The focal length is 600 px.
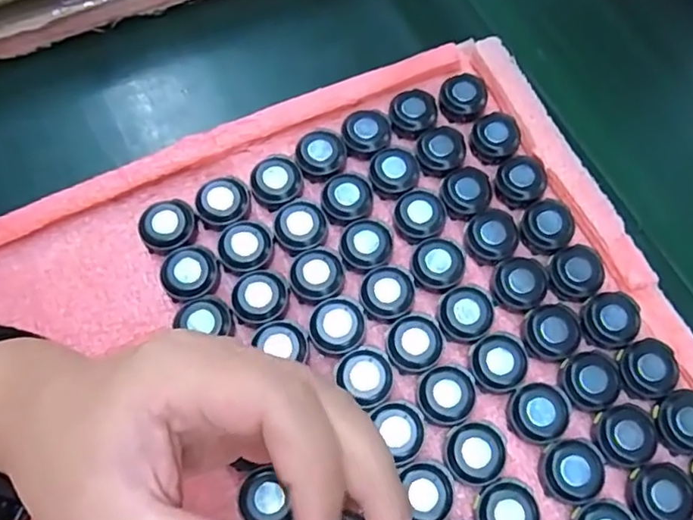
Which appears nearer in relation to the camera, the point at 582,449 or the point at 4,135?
the point at 582,449

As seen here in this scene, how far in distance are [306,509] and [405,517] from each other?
1.10 inches

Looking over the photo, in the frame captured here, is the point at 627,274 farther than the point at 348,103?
No

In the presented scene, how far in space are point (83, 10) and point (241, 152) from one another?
5.70 inches

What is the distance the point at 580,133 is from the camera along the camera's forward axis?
0.76m

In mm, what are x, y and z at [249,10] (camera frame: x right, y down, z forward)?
(-68, -176, 434)

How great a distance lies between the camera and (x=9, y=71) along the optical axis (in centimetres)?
40.4

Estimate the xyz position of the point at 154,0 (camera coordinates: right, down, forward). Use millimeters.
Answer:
(-126, -171, 407)

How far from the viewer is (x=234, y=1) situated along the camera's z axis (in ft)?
1.42

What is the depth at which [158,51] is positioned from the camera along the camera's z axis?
41.6 cm

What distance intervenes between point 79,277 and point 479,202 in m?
0.22

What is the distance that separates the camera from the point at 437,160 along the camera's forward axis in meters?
0.34

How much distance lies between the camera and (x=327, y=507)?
0.498 ft

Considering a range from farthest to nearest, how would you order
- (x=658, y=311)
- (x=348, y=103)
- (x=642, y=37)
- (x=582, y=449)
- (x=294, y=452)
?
(x=642, y=37), (x=348, y=103), (x=658, y=311), (x=582, y=449), (x=294, y=452)

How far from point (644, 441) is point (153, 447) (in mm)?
228

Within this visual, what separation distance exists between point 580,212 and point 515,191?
0.04 metres

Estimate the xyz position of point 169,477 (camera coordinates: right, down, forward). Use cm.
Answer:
(-5.1, 6.3, 17.6)

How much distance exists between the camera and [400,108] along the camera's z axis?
359 mm

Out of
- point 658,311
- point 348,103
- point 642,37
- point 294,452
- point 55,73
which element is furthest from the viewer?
point 642,37

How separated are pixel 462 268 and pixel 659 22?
20.04 inches

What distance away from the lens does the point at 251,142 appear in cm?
35.8

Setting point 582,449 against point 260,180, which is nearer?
point 582,449

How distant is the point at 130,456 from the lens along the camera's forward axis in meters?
0.17
